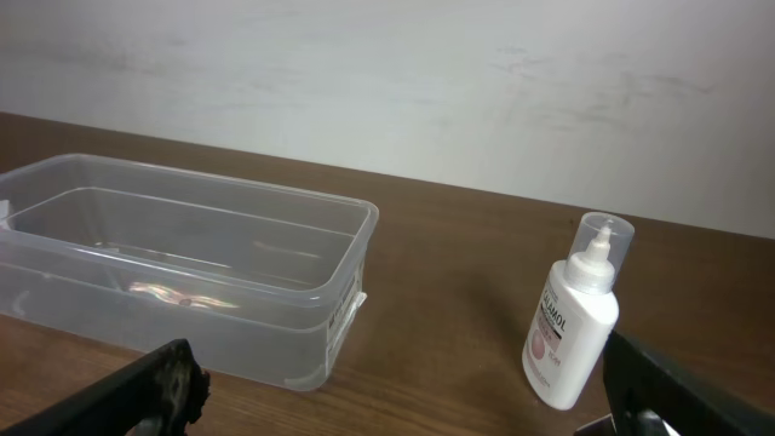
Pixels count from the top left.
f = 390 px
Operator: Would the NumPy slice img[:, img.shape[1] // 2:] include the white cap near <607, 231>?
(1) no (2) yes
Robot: 2
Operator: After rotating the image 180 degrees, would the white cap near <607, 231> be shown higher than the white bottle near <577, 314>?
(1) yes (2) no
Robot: 2
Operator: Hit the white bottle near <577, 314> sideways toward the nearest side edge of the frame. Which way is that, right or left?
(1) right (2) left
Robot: 1
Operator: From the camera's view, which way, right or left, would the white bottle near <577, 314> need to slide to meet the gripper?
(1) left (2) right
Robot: 1
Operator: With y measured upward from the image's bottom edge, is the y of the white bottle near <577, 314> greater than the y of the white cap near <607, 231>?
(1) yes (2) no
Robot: 2
